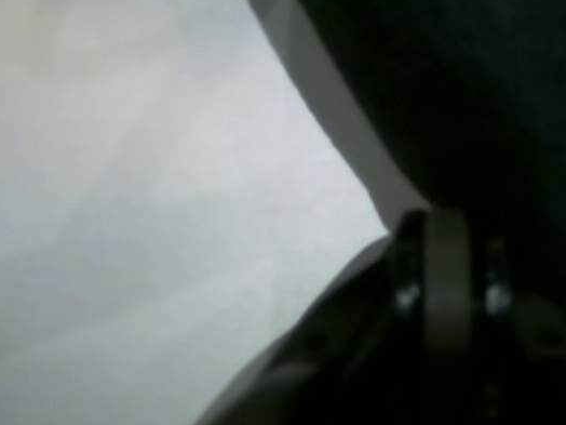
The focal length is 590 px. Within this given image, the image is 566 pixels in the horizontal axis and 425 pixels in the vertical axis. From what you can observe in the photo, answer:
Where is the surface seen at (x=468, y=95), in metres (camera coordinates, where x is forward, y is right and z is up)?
(0.111, 0.035, 0.023)

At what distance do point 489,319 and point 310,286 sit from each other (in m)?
0.036

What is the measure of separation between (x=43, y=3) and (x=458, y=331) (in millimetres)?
87

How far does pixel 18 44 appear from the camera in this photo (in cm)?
11.4

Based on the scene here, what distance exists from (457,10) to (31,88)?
0.245 ft

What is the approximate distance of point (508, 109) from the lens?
0.358ft

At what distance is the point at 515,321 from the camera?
0.274ft

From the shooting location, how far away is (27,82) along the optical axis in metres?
0.113

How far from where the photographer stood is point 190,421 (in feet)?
0.348

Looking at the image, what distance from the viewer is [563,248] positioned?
10.3cm

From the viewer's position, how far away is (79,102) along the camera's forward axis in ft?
0.371

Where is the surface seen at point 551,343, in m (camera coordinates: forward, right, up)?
(0.077, 0.038, -0.018)

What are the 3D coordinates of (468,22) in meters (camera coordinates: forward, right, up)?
(0.112, 0.035, 0.036)

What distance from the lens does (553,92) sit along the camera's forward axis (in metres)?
0.111

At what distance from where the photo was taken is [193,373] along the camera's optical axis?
10.7 centimetres

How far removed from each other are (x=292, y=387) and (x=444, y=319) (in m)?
0.028

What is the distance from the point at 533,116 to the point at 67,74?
0.269 feet

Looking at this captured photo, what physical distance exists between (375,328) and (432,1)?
0.210ft
